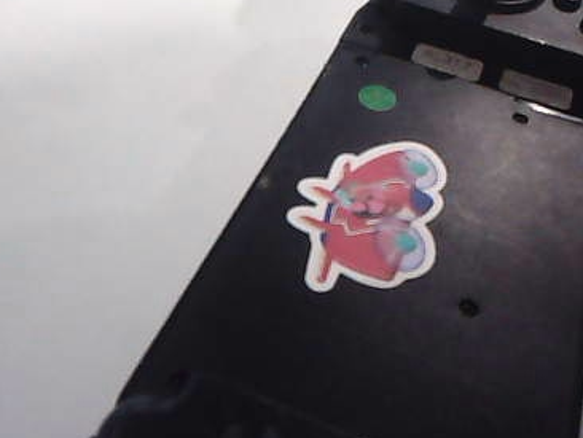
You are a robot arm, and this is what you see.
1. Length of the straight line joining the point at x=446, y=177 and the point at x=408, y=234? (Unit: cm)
2.2
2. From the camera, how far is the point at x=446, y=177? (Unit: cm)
17.5
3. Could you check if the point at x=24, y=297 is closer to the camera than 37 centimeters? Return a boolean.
True
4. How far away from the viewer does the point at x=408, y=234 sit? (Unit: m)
0.163
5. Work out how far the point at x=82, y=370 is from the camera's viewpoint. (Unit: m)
0.160
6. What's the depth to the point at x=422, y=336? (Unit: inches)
5.8
